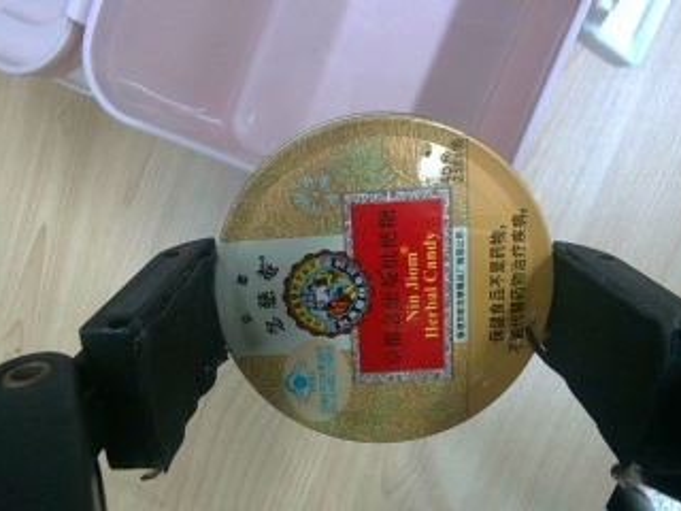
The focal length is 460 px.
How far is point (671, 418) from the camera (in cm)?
6.7
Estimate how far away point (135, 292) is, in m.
0.08
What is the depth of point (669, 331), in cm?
6.5
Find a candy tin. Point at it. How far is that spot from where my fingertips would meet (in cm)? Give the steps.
Where the fingertips would meet: at (377, 286), depth ≈ 11.4 cm
Candy tin: at (384, 275), depth ≈ 9.0 cm
Forward = object depth - fingertip depth = 9.0 - 11.4 = -2.4 cm
Right of the fingertips ≈ -0.1 cm
Down from the fingertips ≈ -0.4 cm
Distance = √(forward² + right² + down²) = √((-2.4)² + (-0.1)² + (-0.4)²) = 2.4 cm
